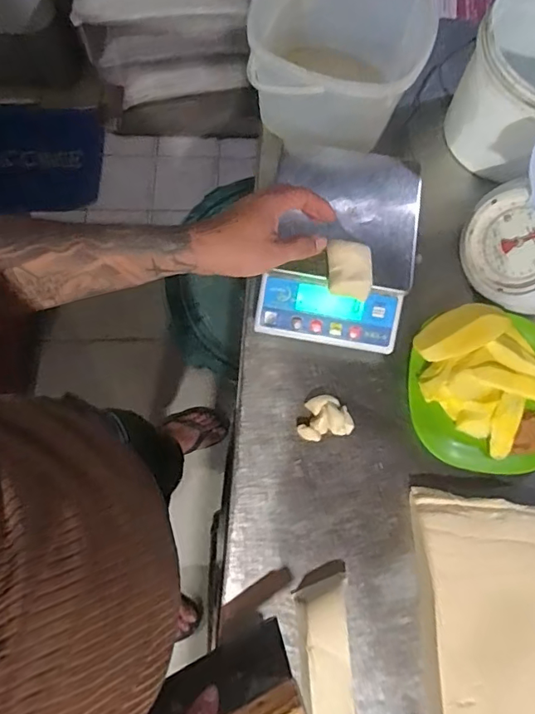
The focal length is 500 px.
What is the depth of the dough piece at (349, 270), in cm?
55.8
